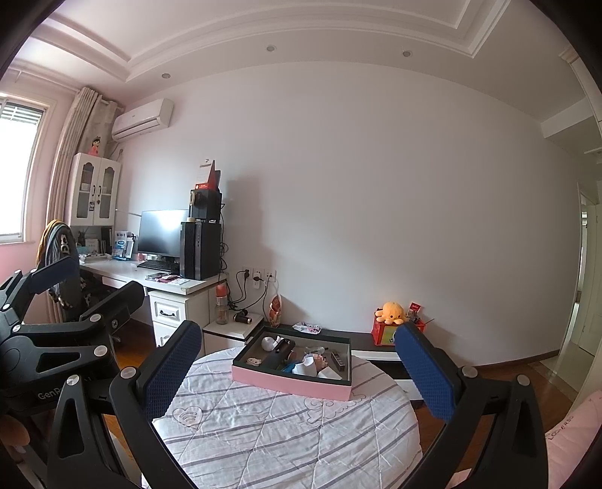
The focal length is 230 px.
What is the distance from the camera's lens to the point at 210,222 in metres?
1.453

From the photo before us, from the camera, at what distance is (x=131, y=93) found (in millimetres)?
1597

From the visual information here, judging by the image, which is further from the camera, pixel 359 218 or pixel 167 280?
pixel 359 218

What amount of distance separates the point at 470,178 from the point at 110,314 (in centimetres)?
203.6

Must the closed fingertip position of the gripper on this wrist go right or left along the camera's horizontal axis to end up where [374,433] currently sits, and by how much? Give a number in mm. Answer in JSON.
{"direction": "right", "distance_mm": 148}

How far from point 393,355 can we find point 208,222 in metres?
1.425

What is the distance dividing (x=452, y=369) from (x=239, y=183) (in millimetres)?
1744

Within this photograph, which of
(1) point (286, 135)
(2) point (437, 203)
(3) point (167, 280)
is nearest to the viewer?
(3) point (167, 280)

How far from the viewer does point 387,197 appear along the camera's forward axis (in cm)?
148.5

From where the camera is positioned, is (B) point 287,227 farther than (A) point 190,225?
Yes

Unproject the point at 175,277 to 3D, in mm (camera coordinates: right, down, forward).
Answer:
(-797, 127, 1374)

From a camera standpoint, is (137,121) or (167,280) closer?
(167,280)

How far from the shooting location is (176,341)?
86 millimetres

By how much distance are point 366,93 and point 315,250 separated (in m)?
1.332

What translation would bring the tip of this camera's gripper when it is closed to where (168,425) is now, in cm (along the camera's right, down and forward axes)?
(-23.9, 27.5, 16.7)

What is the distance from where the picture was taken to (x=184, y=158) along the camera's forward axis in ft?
5.592

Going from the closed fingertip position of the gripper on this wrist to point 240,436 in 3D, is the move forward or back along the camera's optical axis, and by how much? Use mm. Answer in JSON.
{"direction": "forward", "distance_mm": 184}

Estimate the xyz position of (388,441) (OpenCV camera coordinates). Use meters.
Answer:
(0.168, 0.339, 0.301)

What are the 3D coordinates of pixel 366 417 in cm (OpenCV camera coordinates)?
(14.3, 32.9, 38.0)

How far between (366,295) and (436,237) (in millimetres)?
663

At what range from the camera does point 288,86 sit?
152.8 cm

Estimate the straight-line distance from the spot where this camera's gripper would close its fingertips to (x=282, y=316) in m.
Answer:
1.574

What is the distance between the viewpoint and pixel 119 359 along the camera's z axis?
1.315 meters

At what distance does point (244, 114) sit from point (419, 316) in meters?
2.077

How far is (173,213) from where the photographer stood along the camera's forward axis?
61.73 inches

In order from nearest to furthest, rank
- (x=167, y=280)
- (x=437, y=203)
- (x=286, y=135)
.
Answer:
(x=167, y=280), (x=437, y=203), (x=286, y=135)

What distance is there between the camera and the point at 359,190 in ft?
4.964
